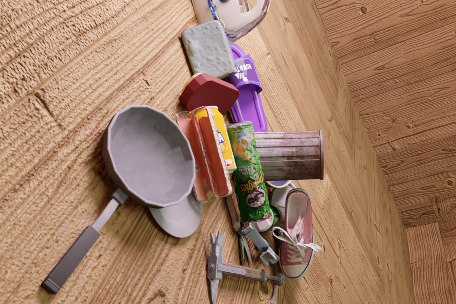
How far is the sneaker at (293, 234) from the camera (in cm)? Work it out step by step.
Edges: (287, 193), (305, 274)
Real span parallel to the image plane ≈ 19.9 cm
Apparent span = sqrt((305 - 287)^2 + (274 - 193)^2) = 83 px
Focal length ≈ 440 px
Distance = focal length * real span / apparent span = 440 * 19.9 / 83 = 105.5 cm
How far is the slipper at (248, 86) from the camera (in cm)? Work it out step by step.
Edges: (237, 44), (255, 131)
Real span parallel to the image plane ≈ 22.0 cm
Apparent span = sqrt((255 - 237)^2 + (131 - 44)^2) = 89 px
Distance = focal length * real span / apparent span = 440 * 22.0 / 89 = 108.8 cm
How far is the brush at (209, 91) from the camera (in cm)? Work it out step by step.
Edges: (180, 94), (239, 94)
Real span parallel to the image plane ≈ 13.0 cm
Apparent span = 239 - 180 = 59 px
Distance = focal length * real span / apparent span = 440 * 13.0 / 59 = 96.9 cm
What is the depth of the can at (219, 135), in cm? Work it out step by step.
Edges: (198, 107), (236, 168)
Real span parallel to the image plane ≈ 15.0 cm
Apparent span = sqrt((236 - 198)^2 + (168 - 107)^2) = 72 px
Distance = focal length * real span / apparent span = 440 * 15.0 / 72 = 91.7 cm
